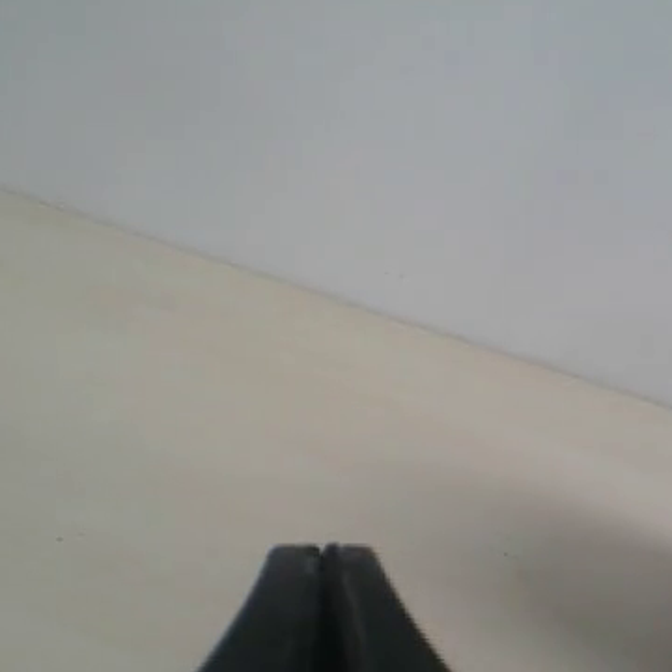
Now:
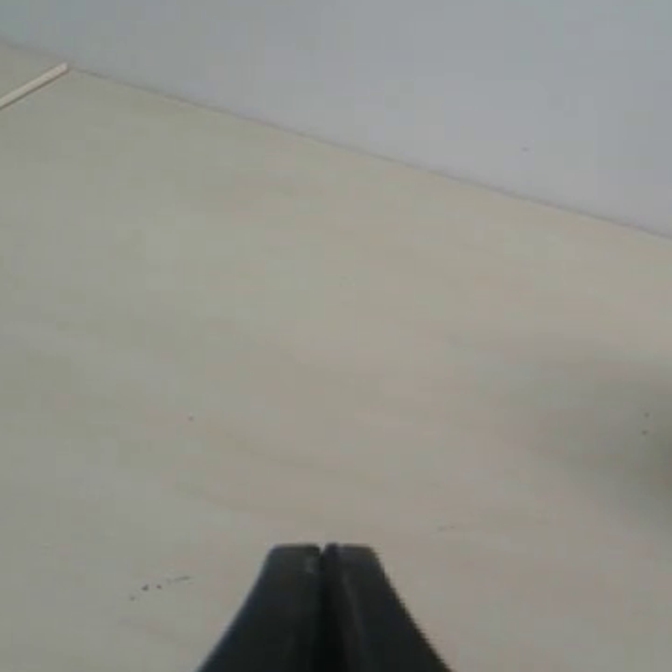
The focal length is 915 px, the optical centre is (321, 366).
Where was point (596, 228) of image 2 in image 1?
[466, 355]
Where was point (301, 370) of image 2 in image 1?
[176, 491]
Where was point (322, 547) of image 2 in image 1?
on the gripper
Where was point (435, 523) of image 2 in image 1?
hidden
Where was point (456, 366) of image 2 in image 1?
[330, 489]
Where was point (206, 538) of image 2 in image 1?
[67, 671]
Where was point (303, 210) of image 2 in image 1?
[186, 328]
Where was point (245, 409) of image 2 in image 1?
[116, 532]
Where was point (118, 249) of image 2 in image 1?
out of view
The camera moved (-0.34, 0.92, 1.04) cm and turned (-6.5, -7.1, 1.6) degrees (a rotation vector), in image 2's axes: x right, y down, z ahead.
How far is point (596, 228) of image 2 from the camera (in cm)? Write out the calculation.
Match in image 1: (466, 355)
Lens distortion: small
With the camera's turn undone = (466, 355) rotated by (6.5, 7.1, -1.6) degrees = (585, 243)
Shift in y = 243 − 228 = 15 px
Pixels from centre = 243 − 366 = -123 px
Depth = (focal length × move down − pixels from centre × move ahead) ÷ shift = (915 × 0.92 − (-123) × 1.04) ÷ 15 = (841.8 − (-127.92)) ÷ 15 = 969.72 ÷ 15 = 64.6 cm
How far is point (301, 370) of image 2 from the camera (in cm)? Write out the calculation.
Match in image 1: (176, 491)
Lens distortion: small
With the camera's turn undone = (176, 491) rotated by (6.5, 7.1, -1.6) degrees = (293, 388)
Shift in y = 388 − 370 = 18 px
Pixels from centre = 388 − 366 = 22 px
Depth = (focal length × move down − pixels from centre × move ahead) ÷ shift = (915 × 0.92 − 22 × 1.04) ÷ 18 = (841.8 − 22.88) ÷ 18 = 818.92 ÷ 18 = 45.5 cm
